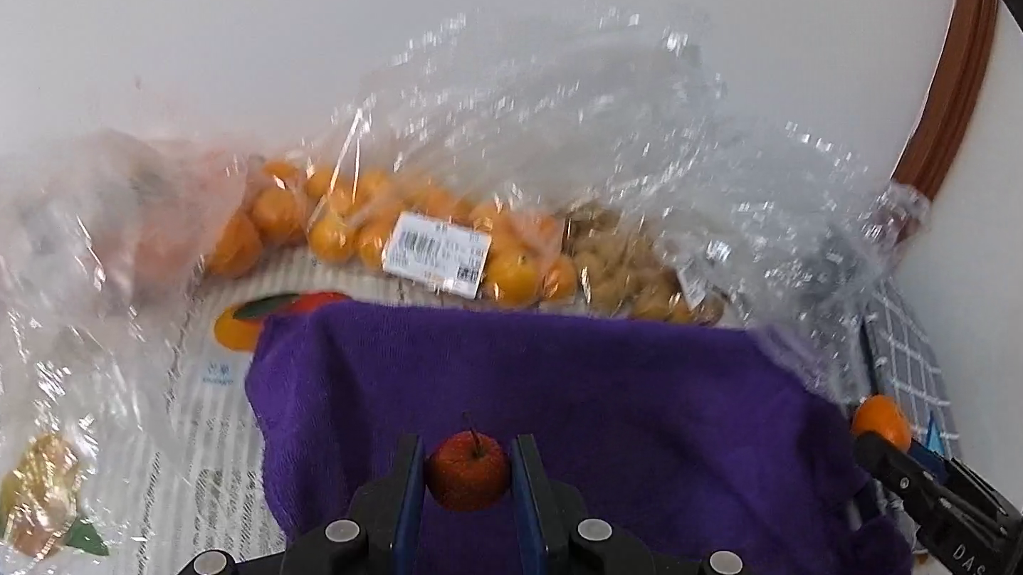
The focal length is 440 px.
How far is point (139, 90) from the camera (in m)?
0.226
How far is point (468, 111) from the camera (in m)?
0.251
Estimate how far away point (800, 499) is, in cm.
20.1
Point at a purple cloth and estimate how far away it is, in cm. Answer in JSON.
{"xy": [616, 398], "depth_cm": 22.9}
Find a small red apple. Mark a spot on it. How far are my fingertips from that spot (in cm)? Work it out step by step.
Where the fingertips would meet: pixel (465, 449), depth ≈ 13.1 cm
Small red apple: pixel (468, 472), depth ≈ 11.0 cm
Forward = object depth - fingertip depth = 11.0 - 13.1 = -2.1 cm
Right of the fingertips ≈ 0.1 cm
Down from the fingertips ≈ 0.1 cm
Distance = √(forward² + right² + down²) = √((-2.1)² + 0.1² + 0.1²) = 2.1 cm
